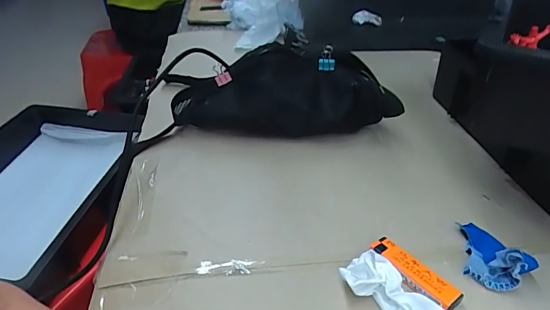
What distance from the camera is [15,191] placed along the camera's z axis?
33.17 inches

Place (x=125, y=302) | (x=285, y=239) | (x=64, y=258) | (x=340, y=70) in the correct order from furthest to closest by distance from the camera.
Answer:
(x=64, y=258) → (x=340, y=70) → (x=285, y=239) → (x=125, y=302)

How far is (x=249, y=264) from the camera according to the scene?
0.35 meters

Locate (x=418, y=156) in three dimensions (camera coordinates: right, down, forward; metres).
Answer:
(0.177, 0.002, 0.481)

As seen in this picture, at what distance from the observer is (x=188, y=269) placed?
344 mm

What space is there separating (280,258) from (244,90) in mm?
225

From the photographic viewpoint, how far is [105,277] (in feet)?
1.13

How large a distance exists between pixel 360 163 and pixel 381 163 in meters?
0.03

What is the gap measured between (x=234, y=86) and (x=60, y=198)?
0.60 m

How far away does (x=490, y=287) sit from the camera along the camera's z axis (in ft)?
1.09

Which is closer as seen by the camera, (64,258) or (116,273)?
(116,273)

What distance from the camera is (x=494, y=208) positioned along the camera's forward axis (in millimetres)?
417

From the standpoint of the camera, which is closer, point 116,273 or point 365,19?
point 116,273

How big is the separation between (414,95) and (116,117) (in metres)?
0.62

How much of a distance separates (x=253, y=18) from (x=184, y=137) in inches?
17.02

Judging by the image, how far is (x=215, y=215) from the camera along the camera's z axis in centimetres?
39.0

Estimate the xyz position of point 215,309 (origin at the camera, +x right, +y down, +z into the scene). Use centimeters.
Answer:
(-4.8, 12.5, 31.3)

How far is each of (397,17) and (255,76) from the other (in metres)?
0.56

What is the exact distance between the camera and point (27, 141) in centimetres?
85.9

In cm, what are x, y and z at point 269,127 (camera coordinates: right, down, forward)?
(-0.8, -3.6, 50.9)

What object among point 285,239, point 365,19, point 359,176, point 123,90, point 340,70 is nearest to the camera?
point 285,239

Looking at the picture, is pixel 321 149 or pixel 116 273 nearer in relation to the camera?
pixel 116 273

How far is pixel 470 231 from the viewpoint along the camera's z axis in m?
0.38
